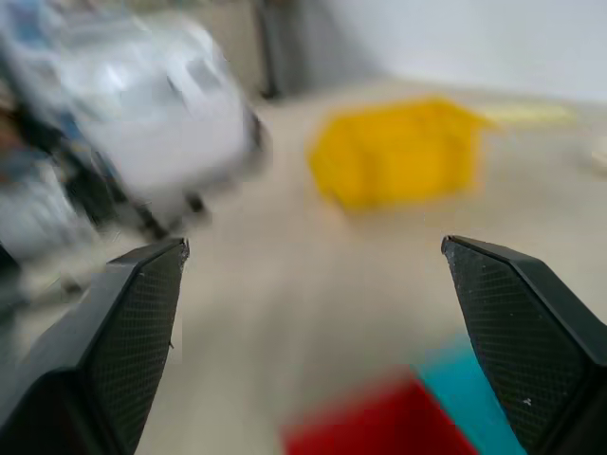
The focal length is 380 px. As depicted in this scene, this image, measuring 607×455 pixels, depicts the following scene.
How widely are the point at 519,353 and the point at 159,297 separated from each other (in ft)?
0.241

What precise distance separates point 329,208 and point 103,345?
1.251 ft

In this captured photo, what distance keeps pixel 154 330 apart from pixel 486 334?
7.1cm

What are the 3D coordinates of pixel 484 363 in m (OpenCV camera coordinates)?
(0.042, 0.030, 0.083)

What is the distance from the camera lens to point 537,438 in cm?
6.6

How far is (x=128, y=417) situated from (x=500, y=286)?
0.076 metres

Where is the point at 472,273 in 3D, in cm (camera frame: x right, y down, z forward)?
(4.2, 1.1, 8.8)

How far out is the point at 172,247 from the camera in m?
0.093

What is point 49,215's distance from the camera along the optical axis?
224 mm

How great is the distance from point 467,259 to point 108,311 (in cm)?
7.9

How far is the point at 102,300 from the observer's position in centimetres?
6.5

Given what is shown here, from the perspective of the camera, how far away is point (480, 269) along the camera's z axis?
3.32 inches

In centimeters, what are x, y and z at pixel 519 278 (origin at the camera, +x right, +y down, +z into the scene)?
(4.2, 1.0, 7.1)

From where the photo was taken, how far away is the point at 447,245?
0.103 m

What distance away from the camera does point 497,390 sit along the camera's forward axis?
7.7 centimetres

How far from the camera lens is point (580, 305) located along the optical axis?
2.53 inches

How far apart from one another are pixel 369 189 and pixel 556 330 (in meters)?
0.346

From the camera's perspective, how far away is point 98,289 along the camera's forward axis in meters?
0.068
